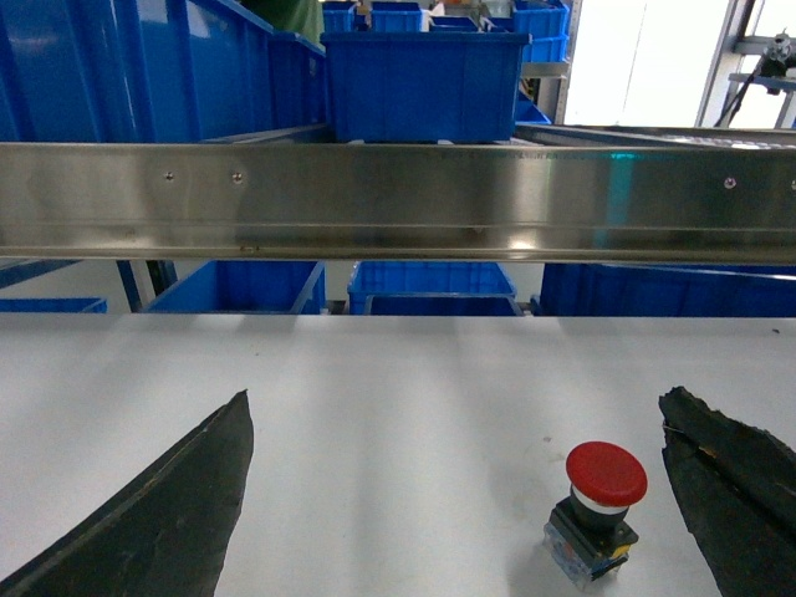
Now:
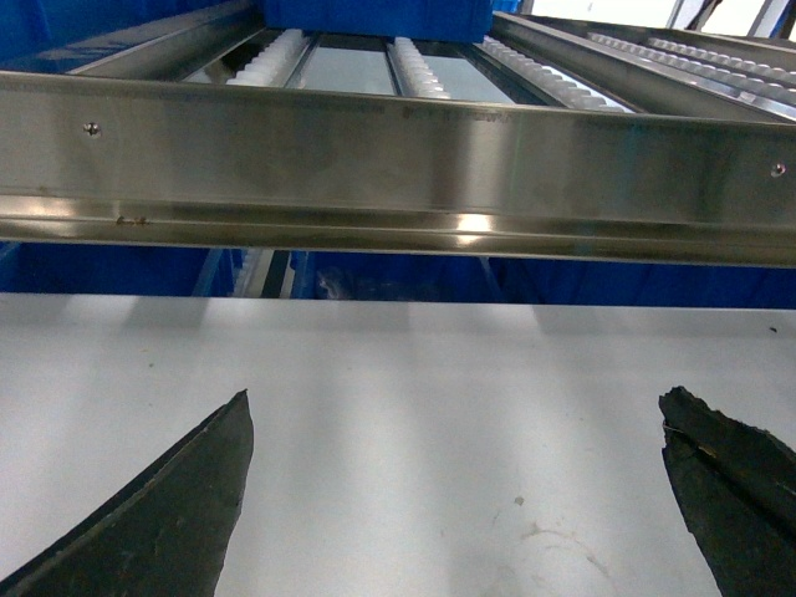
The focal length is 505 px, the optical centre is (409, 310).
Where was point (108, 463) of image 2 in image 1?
hidden
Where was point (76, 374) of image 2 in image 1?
[202, 360]
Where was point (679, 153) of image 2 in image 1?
[649, 174]
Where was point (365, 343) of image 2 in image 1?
[419, 341]
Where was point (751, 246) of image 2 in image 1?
[729, 248]
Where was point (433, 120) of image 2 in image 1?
[463, 158]
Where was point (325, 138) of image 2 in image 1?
[388, 175]
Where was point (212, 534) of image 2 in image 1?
on the gripper
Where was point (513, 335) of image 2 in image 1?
[540, 336]
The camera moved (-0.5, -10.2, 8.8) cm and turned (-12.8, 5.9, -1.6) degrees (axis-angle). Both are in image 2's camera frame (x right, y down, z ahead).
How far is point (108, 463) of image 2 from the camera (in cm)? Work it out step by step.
Same point in image 1: hidden, so can't triangulate
Depth ~ 29.1 cm
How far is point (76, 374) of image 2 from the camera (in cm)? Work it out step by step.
Same point in image 1: (202, 360)
Lens distortion: small
With the camera's turn undone = (202, 360) rotated by (12.8, -5.9, 1.6) degrees = (137, 239)
Parallax in y = 239 - 374 = -135 px
Pixels from centre = 239 - 310 = -71 px
Depth = (focal length * move down - pixels from centre * move ahead) / parallax = (505 * (-10.2) - (-71) * 8.8) / (-135) = (-5151 - (-624.8)) / (-135) = -4526.2 / (-135) = 33.5 cm
